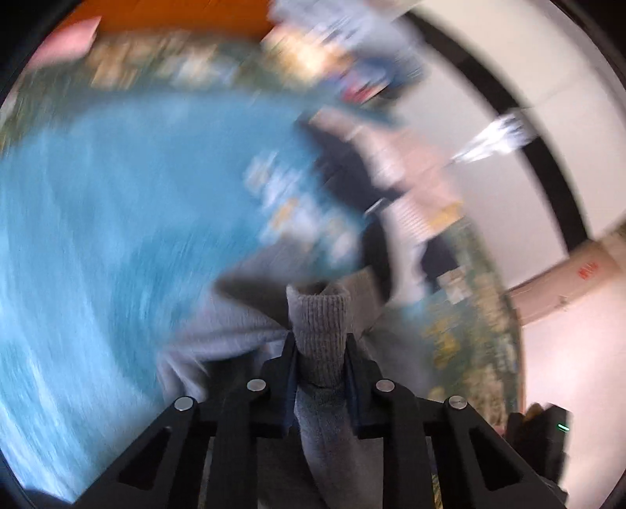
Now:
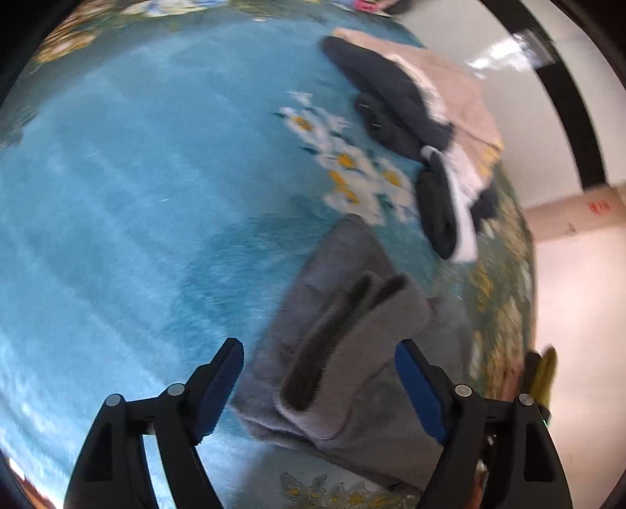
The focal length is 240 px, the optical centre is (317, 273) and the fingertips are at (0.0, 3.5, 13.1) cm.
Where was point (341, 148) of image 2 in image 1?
[294, 191]
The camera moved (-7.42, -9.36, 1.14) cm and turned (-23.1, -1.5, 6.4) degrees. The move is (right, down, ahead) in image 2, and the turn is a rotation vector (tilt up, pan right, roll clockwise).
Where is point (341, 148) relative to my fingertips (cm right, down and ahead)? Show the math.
In image 1: (294, 191)
Lens distortion: too large to triangulate
Estimated depth ≈ 25.8 cm
Right of the camera ≈ 2.9 cm
Down from the camera ≈ -14.9 cm
Offset = (right, down, depth) − fingertips = (2.9, -14.9, 25.8) − (0.0, 3.5, 13.1) = (2.9, -18.4, 12.7) cm
Between the fingers? no
